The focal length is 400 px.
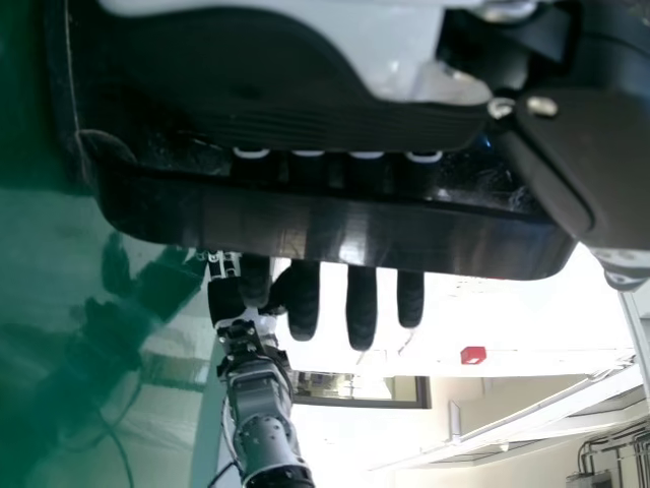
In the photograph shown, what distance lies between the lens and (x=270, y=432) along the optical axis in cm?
30.4

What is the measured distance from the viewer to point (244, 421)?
31.6 centimetres

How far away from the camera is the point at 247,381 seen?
1.099 feet

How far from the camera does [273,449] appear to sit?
11.43 inches

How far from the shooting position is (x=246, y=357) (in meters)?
0.343
